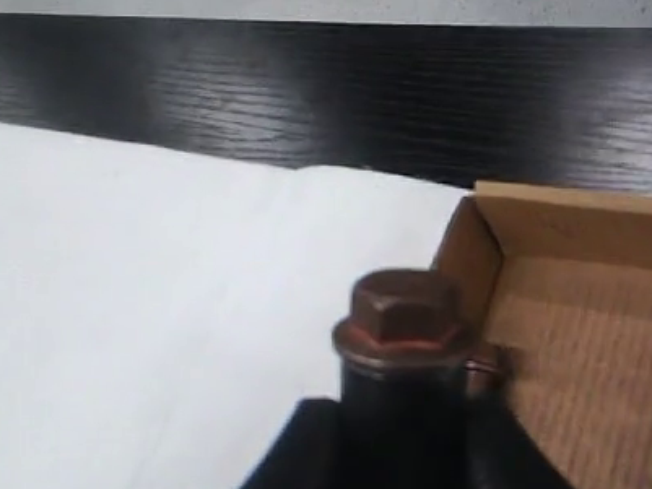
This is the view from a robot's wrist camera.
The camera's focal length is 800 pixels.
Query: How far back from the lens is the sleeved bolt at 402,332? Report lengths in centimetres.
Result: The depth is 10.3 cm.
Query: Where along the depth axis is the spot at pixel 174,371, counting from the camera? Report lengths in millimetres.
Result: 332 mm or so.
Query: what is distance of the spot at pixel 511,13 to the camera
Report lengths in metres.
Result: Maybe 1.293 m.
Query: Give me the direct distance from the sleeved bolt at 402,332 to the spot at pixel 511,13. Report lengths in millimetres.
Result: Best guess: 1287 mm.
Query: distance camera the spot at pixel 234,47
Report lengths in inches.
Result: Depth: 15.6 in.
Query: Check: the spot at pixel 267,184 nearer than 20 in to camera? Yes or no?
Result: yes
